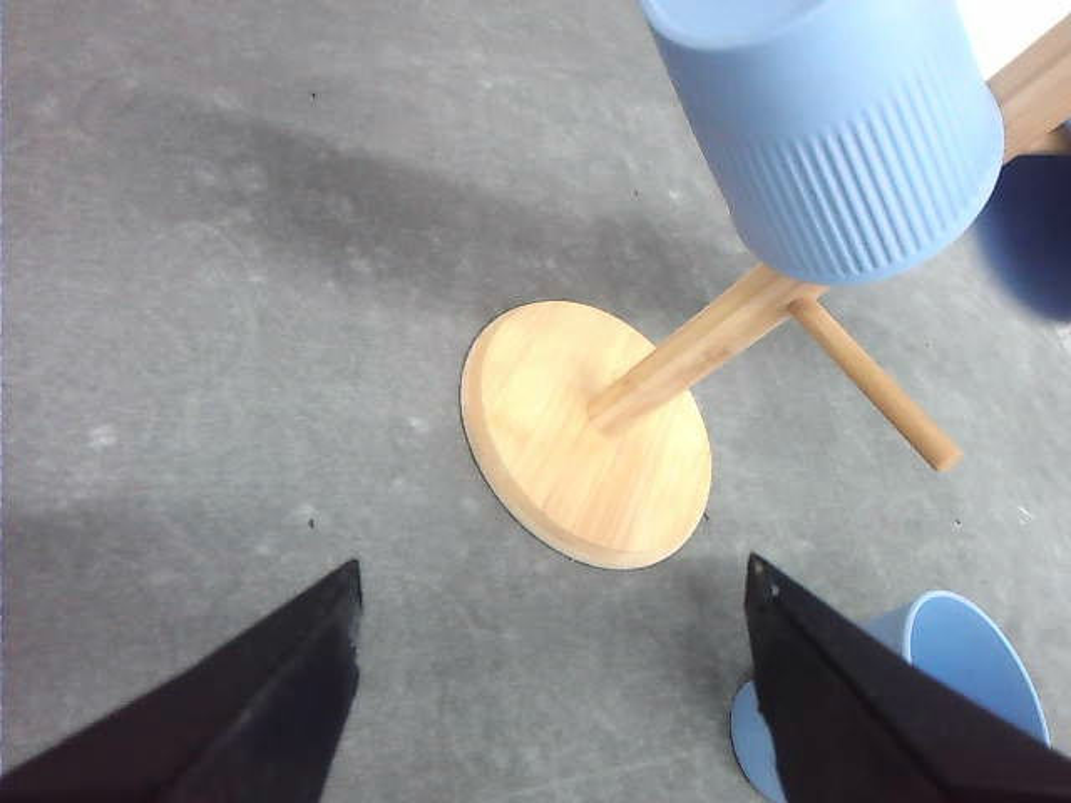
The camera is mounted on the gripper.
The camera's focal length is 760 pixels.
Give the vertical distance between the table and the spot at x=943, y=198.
224 millimeters
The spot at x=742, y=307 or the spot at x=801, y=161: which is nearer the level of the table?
the spot at x=742, y=307
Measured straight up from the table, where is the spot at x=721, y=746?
0 millimeters
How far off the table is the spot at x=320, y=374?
0 millimeters
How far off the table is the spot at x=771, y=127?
214 millimeters
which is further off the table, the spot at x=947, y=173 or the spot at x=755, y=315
the spot at x=947, y=173
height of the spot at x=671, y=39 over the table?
213 millimeters
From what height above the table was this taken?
292 millimeters
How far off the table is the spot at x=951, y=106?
240 millimeters
